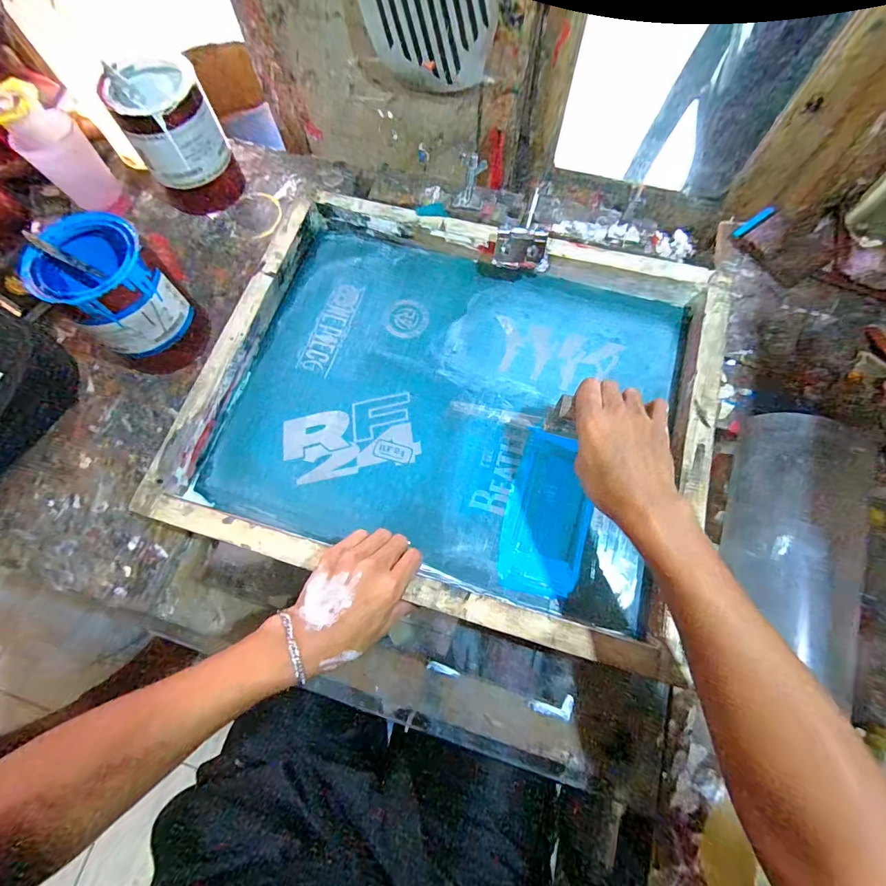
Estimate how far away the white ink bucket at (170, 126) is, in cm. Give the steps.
Edges: (126, 60), (226, 209)
Physical span: about 23.6 cm
Span in the image = sqrt((226 - 126)^2 + (209 - 60)^2) = 179 px
Focal length: about 420 px
Distance from the camera = focal length * physical span / span in the image = 420 * 23.6 / 179 = 55.4 cm
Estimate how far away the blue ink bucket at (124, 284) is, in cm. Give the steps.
Edges: (27, 233), (201, 355)
Physical span: about 23.9 cm
Span in the image = sqrt((201 - 27)^2 + (355 - 233)^2) = 213 px
Distance from the camera = focal length * physical span / span in the image = 420 * 23.9 / 213 = 47.1 cm
